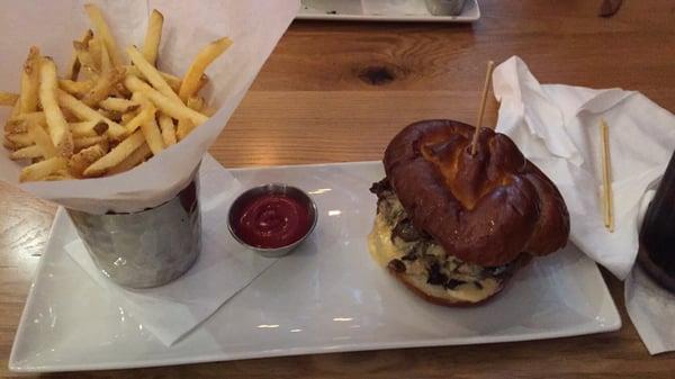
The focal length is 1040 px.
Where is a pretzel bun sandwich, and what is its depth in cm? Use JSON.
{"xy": [462, 213], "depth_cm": 60.0}
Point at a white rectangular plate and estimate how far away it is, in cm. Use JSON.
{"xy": [302, 297], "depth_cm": 63.9}
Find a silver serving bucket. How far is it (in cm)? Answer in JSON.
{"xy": [144, 241], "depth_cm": 61.0}
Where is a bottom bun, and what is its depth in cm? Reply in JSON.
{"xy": [421, 280], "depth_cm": 62.7}
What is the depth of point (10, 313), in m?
0.63
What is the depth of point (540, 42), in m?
0.84
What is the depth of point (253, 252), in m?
0.66
